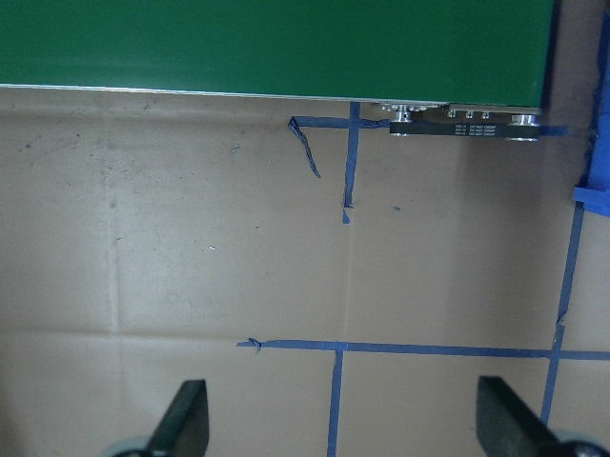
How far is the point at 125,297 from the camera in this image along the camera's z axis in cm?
48.2

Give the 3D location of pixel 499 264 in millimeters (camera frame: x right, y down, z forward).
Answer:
(205, 38, 471)

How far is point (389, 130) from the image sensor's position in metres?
0.445

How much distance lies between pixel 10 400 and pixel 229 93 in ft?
1.439

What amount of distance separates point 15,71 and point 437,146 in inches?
15.26

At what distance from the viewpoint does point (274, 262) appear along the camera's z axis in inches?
18.62

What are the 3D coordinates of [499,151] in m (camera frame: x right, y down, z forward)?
(0.195, -0.078, 0.448)

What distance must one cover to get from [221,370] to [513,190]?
1.210 feet

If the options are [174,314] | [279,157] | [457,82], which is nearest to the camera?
[457,82]

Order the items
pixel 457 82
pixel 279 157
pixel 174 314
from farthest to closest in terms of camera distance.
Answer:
pixel 174 314
pixel 279 157
pixel 457 82

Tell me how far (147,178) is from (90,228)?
0.083m

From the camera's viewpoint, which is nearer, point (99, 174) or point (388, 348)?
point (99, 174)

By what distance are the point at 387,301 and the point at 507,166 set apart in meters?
0.187

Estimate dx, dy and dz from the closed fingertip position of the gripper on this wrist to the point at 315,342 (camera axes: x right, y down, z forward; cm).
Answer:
(-0.3, 6.8, 33.0)

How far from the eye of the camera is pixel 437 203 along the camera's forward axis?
45.9cm

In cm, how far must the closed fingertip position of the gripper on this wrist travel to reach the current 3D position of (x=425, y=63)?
29.4

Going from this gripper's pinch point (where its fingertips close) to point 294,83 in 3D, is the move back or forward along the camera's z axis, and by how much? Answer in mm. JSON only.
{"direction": "forward", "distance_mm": 208}

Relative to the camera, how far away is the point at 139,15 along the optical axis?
0.361m

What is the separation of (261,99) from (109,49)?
0.142 metres

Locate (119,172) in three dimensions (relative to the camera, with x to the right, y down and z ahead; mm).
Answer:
(-193, -57, 456)

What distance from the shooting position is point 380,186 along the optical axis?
17.95 inches

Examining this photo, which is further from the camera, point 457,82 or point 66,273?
point 66,273

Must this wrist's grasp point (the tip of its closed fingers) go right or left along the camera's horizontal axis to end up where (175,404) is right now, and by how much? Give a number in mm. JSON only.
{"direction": "left", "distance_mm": 50}

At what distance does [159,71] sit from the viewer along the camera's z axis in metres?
0.368

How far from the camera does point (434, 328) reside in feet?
1.593

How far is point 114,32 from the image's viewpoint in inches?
14.30

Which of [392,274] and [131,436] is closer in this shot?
[392,274]
